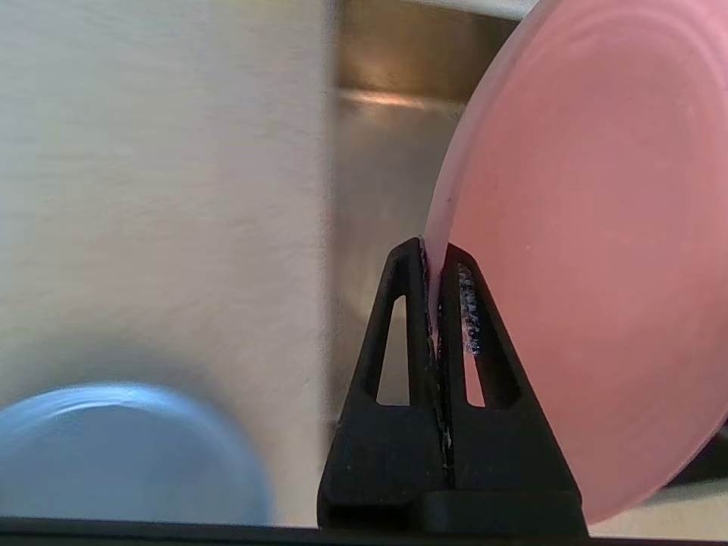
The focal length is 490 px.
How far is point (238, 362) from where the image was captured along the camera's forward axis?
1.098ft

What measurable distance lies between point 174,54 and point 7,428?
0.833 feet

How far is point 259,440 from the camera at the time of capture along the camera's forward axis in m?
0.345

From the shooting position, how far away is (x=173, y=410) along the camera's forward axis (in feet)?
1.083

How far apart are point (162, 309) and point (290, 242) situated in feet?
0.303

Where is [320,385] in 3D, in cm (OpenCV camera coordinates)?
(-3.1, 8.0, 35.0)

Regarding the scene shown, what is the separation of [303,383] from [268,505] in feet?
0.279

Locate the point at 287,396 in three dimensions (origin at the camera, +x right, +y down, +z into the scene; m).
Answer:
(-0.053, 0.087, 0.346)

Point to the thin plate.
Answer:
[632, 249]

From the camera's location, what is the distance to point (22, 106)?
295 millimetres

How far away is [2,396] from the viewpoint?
0.301 meters

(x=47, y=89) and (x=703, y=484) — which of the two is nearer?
(x=47, y=89)

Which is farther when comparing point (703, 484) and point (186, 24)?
point (703, 484)

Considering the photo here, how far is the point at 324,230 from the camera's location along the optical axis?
1.122 ft

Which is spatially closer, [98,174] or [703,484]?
[98,174]

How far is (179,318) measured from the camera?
32.2 centimetres

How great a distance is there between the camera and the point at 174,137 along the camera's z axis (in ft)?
1.036

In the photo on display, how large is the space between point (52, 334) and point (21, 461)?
3.34 inches
